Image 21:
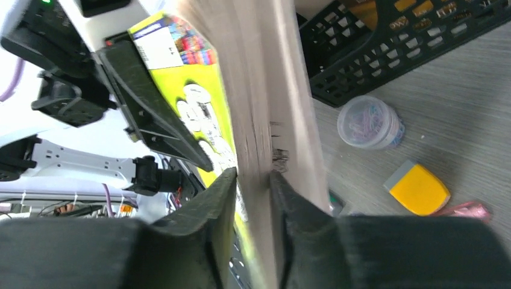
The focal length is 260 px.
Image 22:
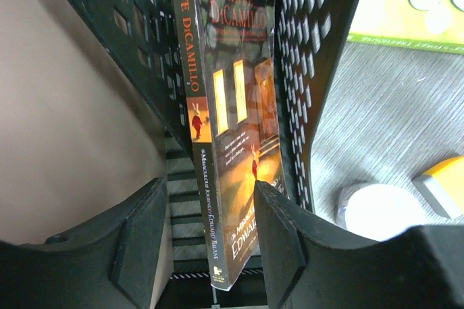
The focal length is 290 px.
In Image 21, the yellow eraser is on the right.
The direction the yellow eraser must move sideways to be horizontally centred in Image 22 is left.
